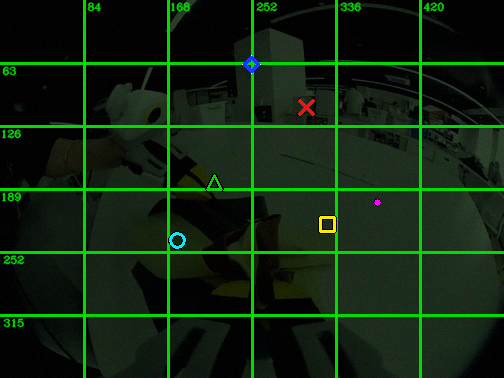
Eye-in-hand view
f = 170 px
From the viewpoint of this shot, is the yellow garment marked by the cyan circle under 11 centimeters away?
no
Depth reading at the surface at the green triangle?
Its depth is about 36.4 centimeters.
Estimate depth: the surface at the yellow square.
I'd estimate 22.3 centimeters.
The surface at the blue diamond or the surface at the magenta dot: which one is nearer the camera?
The surface at the magenta dot, it seems.
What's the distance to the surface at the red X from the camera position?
Estimated at 219.2 centimeters.
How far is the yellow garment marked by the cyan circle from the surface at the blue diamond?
Approximately 332.4 centimeters.
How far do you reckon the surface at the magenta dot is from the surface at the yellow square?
My estimate is 13.3 centimeters.
